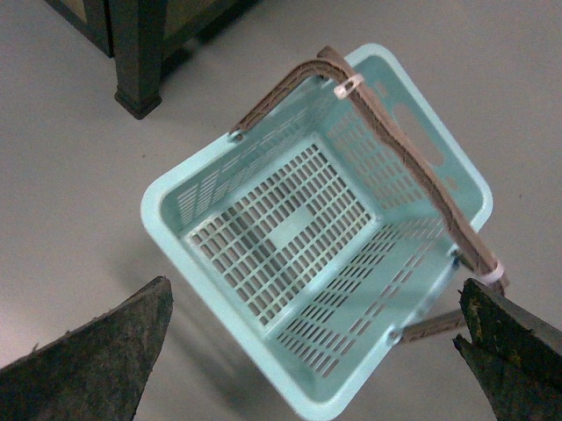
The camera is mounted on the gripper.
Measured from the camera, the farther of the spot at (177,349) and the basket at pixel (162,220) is the spot at (177,349).
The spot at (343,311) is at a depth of 45.6 cm.
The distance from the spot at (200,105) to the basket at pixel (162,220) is 28.6 cm.
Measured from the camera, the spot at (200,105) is 53.9 cm away.
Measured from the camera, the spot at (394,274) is 46.1 cm away.
